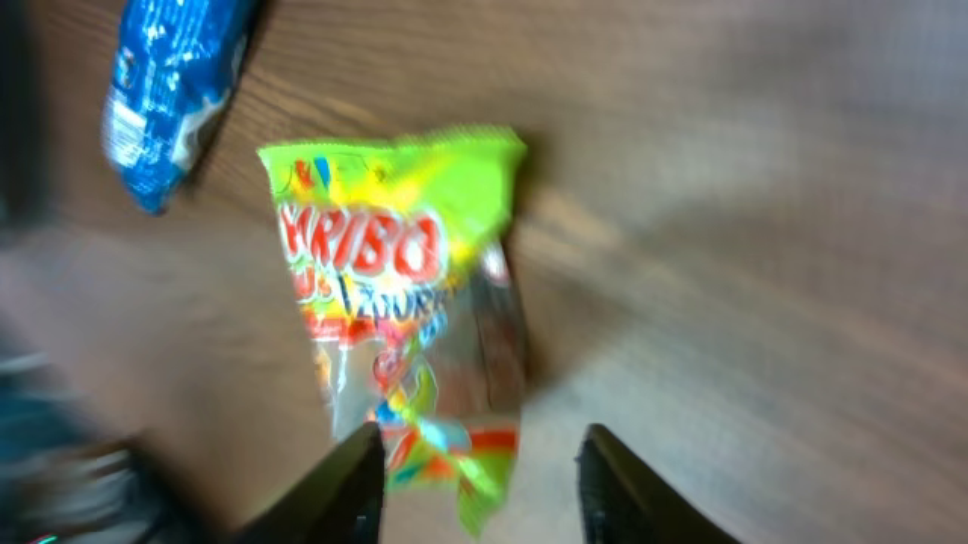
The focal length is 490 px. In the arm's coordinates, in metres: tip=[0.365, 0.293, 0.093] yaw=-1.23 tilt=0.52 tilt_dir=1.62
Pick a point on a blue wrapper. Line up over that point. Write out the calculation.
Blue wrapper: pixel (183, 37)
Going straight down, the gripper lands at: (611, 300)
Offset right in the image ≈ -0.192 m
Offset up in the image ≈ 0.099 m
Image right, in the arm's axes = (cos(yaw), sin(yaw)) = (cos(-1.23), sin(-1.23)) = (0.334, -0.942)
Image up, in the arm's axes = (-sin(yaw), cos(yaw)) = (0.942, 0.334)
Move = offset right · image right + offset up · image up = -0.192 · (0.334, -0.942) + 0.099 · (0.942, 0.334) = (0.029, 0.214) m
Target = tip + move = (0.365, 0.293) + (0.029, 0.214) = (0.394, 0.507) m
Distance to move = √(0.029² + 0.214²) = 0.216 m
Lined up already (within 0.02 m)? 0.216 ≥ 0.02, so no
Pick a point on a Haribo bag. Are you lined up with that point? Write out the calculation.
Haribo bag: pixel (395, 206)
Going straight down, the gripper lands at: (611, 300)
Offset right in the image ≈ -0.076 m
Offset up in the image ≈ 0.031 m
Image right, in the arm's axes = (cos(yaw), sin(yaw)) = (cos(-1.23), sin(-1.23)) = (0.334, -0.942)
Image up, in the arm's axes = (-sin(yaw), cos(yaw)) = (0.942, 0.334)
Move = offset right · image right + offset up · image up = -0.076 · (0.334, -0.942) + 0.031 · (0.942, 0.334) = (0.004, 0.082) m
Target = tip + move = (0.365, 0.293) + (0.004, 0.082) = (0.369, 0.375) m
Distance to move = √(0.004² + 0.082²) = 0.082 m
Lined up (within 0.02 m)? 0.082 ≥ 0.02, so no
